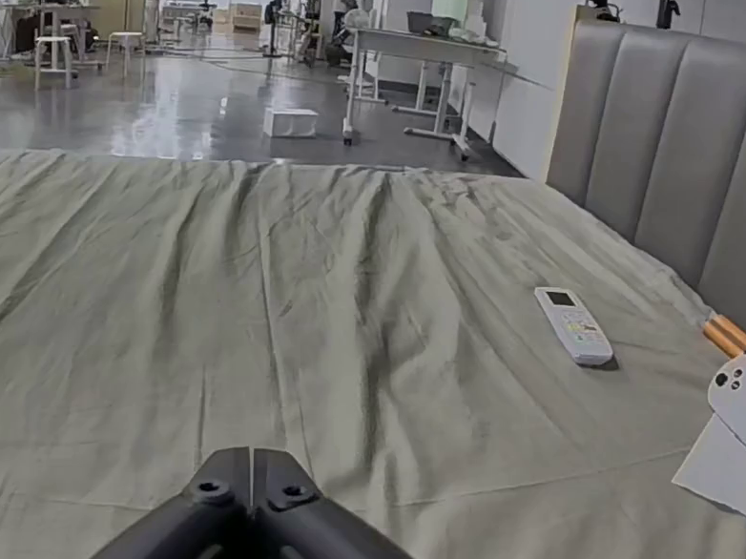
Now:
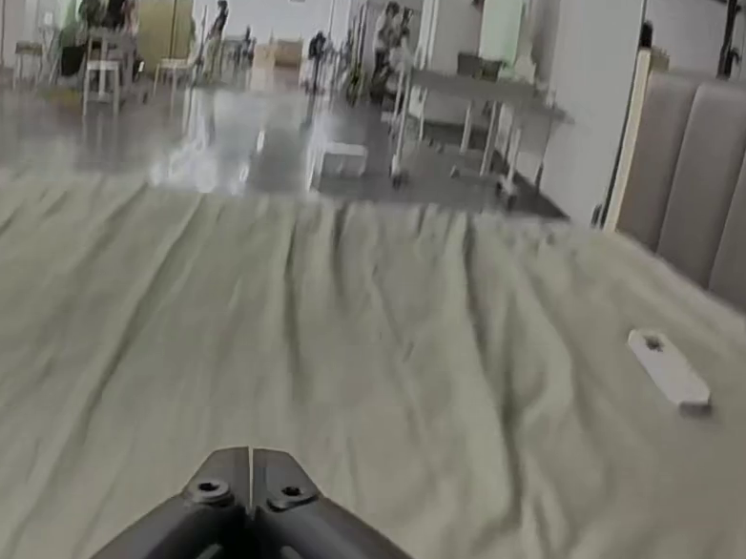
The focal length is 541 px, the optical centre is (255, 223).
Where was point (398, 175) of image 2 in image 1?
[349, 136]
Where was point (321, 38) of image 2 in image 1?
[278, 2]
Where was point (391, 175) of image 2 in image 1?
[342, 135]
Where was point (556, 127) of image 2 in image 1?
[508, 83]
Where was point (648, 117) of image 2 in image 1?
[574, 69]
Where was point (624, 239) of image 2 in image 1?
[552, 192]
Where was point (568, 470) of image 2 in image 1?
[434, 429]
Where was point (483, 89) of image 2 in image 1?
[433, 48]
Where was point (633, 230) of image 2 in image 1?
[562, 182]
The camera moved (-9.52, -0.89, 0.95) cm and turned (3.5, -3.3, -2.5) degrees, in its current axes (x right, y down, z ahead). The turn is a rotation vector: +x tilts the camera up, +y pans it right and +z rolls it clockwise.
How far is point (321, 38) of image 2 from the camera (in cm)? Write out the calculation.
Match in image 1: (278, 2)
Lens distortion: too large to triangulate
Estimated depth ~ 686.9 cm
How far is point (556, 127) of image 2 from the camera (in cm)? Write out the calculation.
Match in image 1: (508, 83)
Lens distortion: too large to triangulate
Estimated depth ~ 305.1 cm
